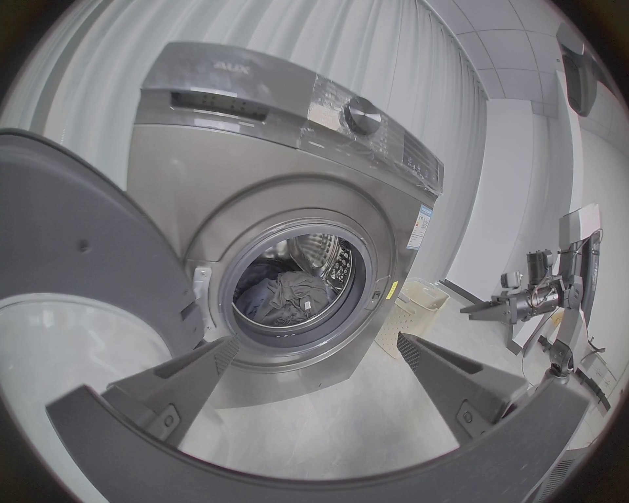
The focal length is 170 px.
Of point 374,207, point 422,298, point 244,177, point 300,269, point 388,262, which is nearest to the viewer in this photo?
point 244,177

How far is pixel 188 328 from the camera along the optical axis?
17.3 cm

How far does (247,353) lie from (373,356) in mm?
712

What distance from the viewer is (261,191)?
0.701 ft

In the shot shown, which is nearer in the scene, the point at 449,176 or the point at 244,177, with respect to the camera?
the point at 244,177

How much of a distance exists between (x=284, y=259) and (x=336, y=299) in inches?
9.11

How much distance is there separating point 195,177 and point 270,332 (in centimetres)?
37.6

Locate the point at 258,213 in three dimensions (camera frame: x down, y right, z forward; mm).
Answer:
(-53, -77, 226)

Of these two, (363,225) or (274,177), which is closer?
(274,177)

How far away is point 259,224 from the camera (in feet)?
0.769

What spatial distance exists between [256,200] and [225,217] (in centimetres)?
4.7

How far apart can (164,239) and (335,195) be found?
234mm

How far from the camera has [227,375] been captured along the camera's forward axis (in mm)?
319

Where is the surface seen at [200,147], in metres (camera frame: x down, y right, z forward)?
(-0.121, -0.133, 0.156)

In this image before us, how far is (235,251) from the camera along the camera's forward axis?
0.234 m

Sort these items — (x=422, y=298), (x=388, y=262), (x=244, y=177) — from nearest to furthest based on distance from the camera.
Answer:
(x=244, y=177)
(x=388, y=262)
(x=422, y=298)

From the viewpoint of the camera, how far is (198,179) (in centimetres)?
17.2

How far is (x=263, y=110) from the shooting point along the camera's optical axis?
0.535 ft

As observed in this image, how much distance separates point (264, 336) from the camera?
0.377 metres

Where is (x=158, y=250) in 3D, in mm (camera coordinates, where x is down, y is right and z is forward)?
(-1, -139, 119)

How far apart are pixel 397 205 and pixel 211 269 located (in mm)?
353

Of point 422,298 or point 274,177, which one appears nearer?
point 274,177

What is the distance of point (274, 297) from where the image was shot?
0.482 metres
